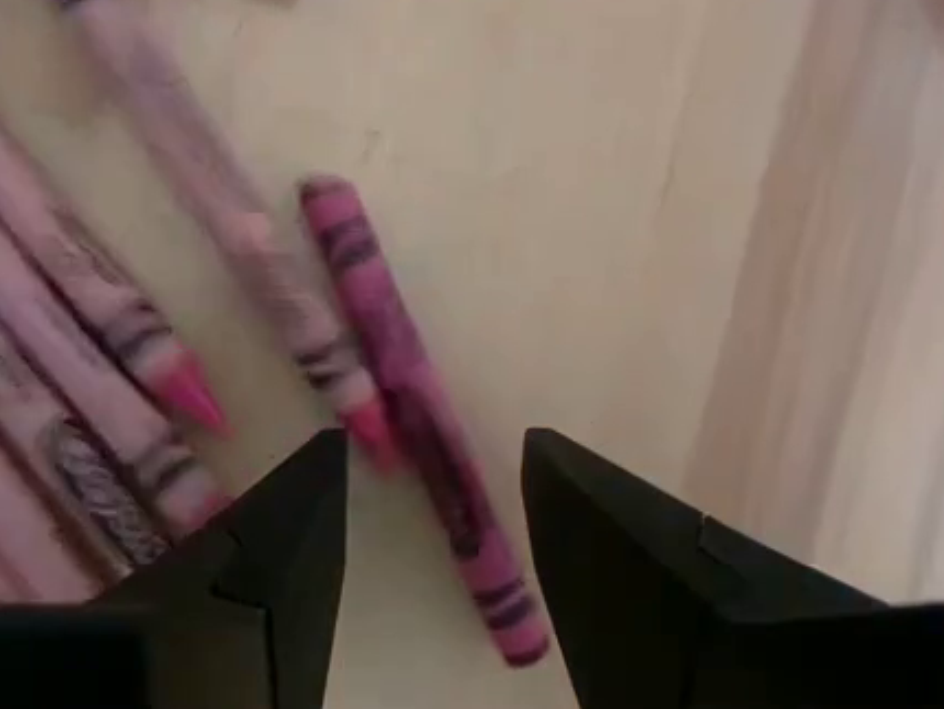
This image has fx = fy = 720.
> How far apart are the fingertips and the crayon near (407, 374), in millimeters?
13 millimeters
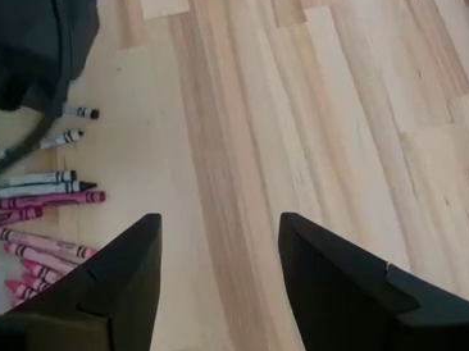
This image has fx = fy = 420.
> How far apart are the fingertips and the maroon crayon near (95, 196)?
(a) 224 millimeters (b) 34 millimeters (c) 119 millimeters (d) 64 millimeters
(a) 224 millimeters
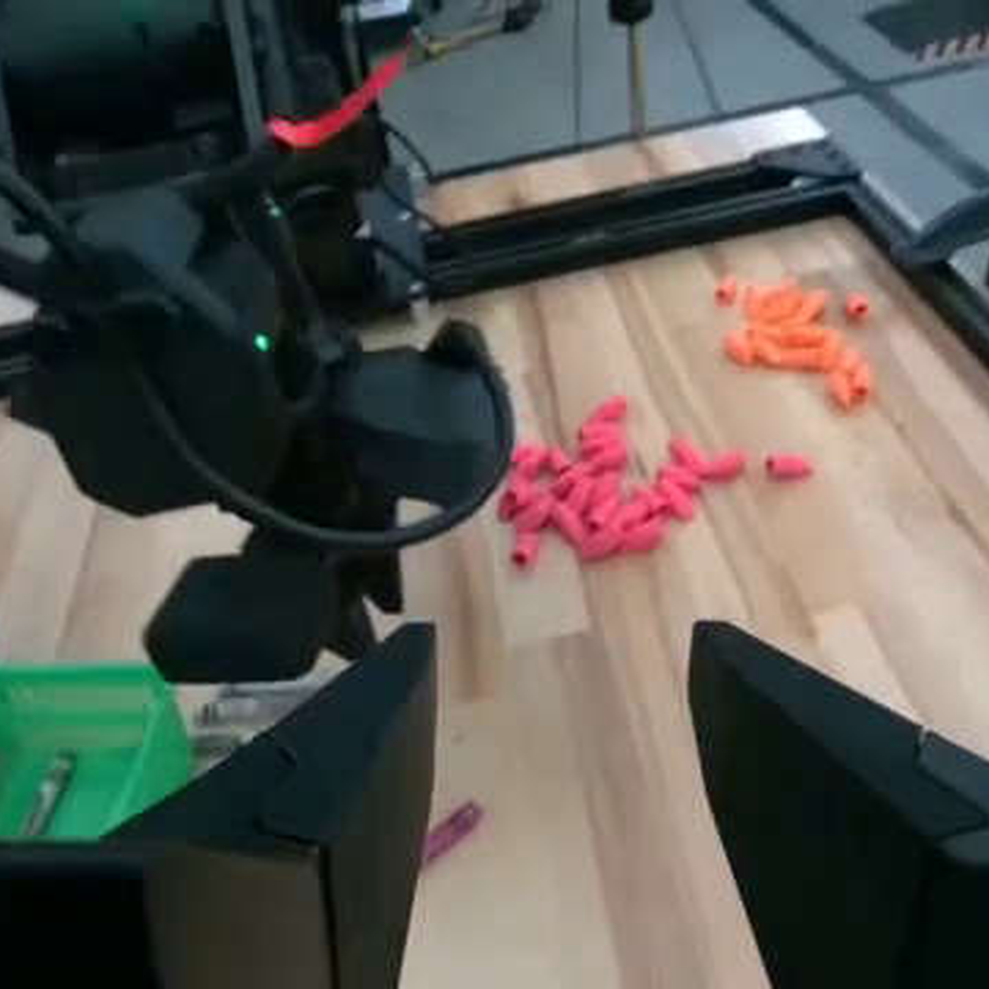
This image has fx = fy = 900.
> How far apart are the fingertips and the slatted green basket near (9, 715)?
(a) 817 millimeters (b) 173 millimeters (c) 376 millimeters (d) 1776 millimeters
(c) 376 millimeters
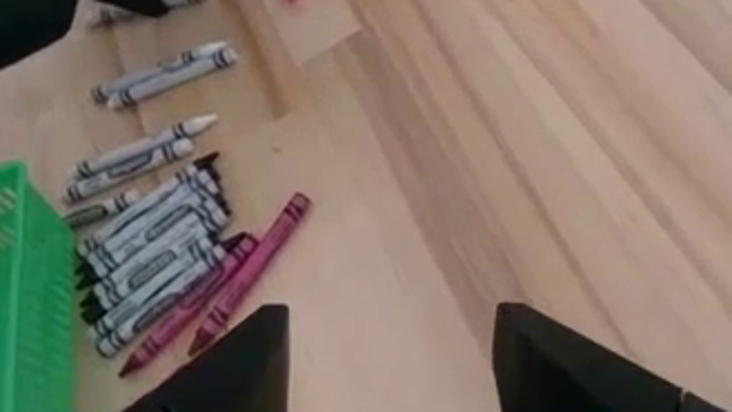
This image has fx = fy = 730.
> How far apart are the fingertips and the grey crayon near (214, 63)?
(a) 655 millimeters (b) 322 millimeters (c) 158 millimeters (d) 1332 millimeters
(b) 322 millimeters
